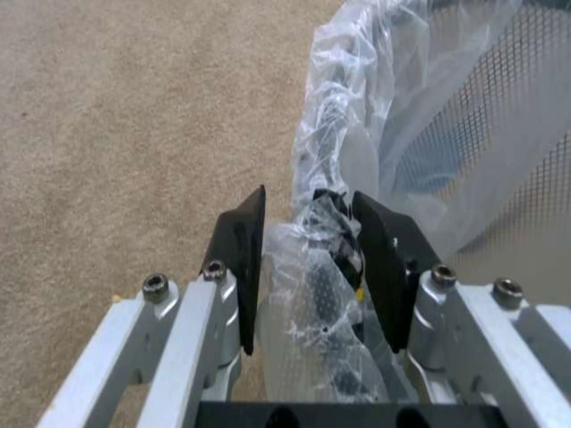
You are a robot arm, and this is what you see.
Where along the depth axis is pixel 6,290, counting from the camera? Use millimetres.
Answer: 312 mm
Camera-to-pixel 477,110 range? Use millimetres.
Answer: 180 mm
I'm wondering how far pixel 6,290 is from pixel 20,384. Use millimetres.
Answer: 86 mm
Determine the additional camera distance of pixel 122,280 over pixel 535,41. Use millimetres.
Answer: 177 mm
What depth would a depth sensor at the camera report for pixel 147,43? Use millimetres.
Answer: 491 mm
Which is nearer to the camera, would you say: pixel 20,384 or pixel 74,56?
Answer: pixel 20,384
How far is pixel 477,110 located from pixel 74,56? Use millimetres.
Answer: 563 mm
